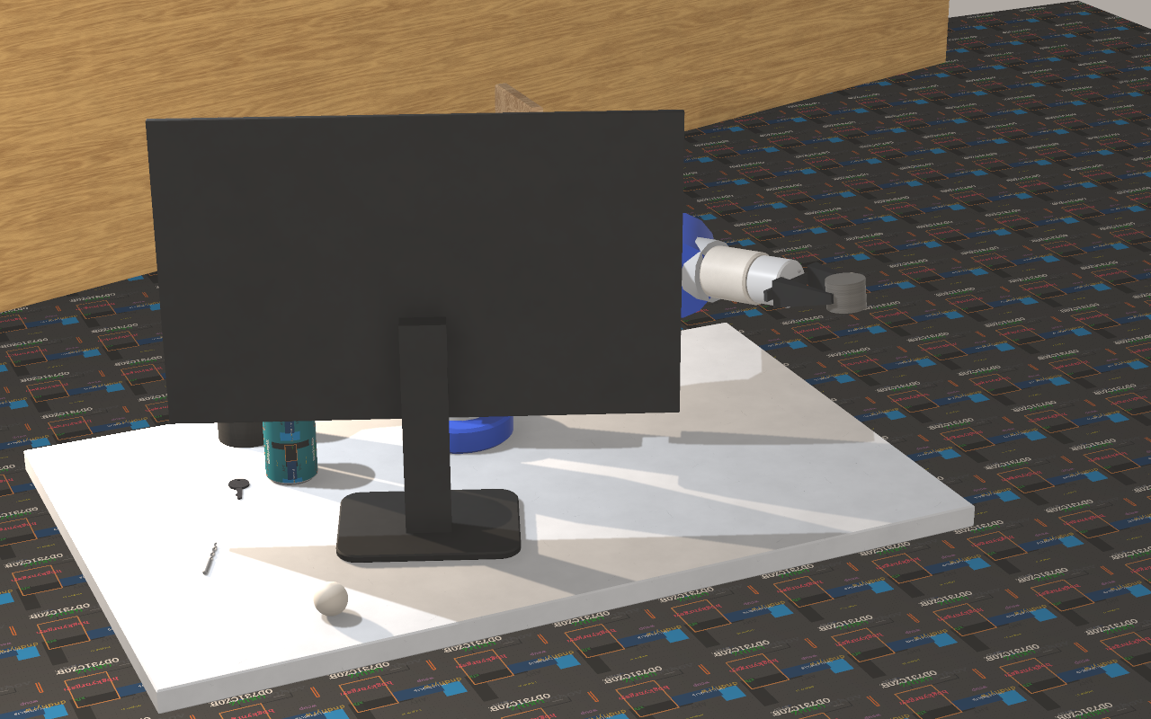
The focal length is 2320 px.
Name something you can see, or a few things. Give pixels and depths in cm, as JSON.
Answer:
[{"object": "monitor", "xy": [420, 287], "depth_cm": 269.4}, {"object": "key", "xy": [238, 486], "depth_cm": 292.2}]

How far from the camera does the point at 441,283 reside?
2.69 metres

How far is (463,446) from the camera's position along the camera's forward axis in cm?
300.7

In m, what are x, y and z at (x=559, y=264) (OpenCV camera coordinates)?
(-0.018, -0.110, 2.691)

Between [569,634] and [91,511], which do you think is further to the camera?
[569,634]

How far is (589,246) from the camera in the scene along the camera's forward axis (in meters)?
2.68

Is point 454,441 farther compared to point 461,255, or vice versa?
point 454,441

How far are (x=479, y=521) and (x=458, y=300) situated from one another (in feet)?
0.95

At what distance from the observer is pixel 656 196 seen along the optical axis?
2.66 m

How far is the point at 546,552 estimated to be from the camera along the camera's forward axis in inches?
108.93

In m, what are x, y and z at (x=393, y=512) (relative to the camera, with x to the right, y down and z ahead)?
(-0.223, 0.187, 2.840)

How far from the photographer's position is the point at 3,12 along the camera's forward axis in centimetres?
569.1

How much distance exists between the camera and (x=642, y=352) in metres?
2.74

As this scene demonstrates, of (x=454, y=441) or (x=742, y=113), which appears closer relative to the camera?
(x=454, y=441)

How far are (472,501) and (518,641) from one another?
62.78 inches

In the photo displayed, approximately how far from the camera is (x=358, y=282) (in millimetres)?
2688

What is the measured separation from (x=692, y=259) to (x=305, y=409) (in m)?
0.61

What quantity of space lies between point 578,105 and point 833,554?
431.0 cm
